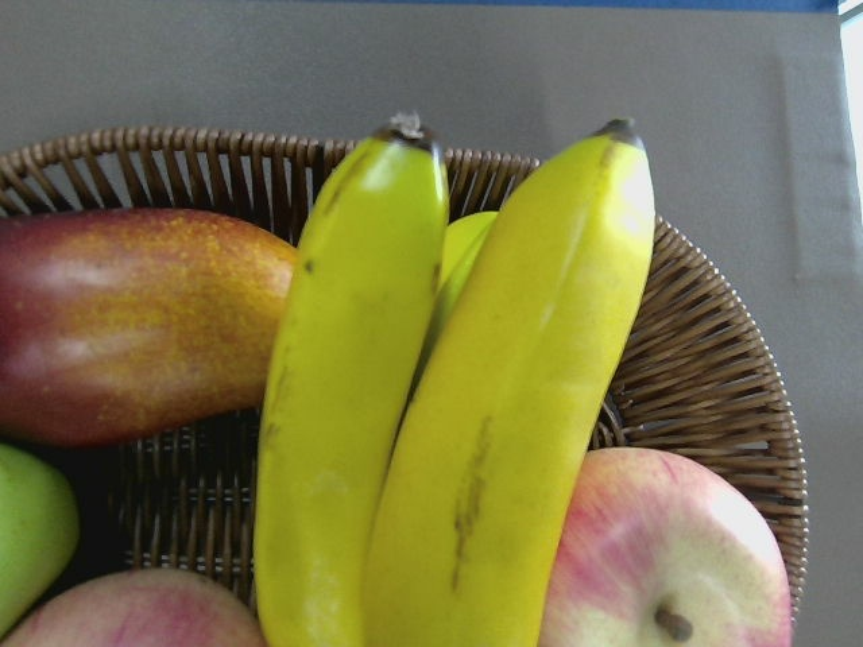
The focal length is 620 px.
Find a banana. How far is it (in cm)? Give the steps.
Location: (502, 411)
Endpoints: (428, 362), (596, 413)
Size in pixels = √((596 - 428)² + (413 - 362)²) = 176 px
Real size ≈ 3.9 cm
Distance = focal length × real size / size in pixels = 620 × 3.9 / 176 = 13.7 cm
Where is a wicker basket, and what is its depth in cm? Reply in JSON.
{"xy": [696, 391], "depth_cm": 22.1}
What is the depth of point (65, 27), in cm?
22.0
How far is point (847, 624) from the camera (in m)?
0.255
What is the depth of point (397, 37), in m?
0.240
